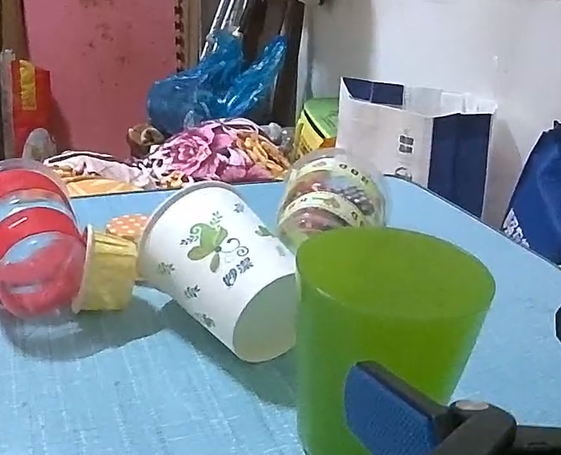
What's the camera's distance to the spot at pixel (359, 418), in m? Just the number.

0.135

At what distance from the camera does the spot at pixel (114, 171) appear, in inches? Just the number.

49.8

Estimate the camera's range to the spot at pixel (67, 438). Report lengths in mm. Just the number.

231

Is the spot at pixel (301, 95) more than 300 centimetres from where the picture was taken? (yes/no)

no

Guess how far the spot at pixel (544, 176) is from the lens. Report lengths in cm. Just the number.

76.7

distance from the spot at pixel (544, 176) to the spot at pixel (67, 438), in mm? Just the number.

710

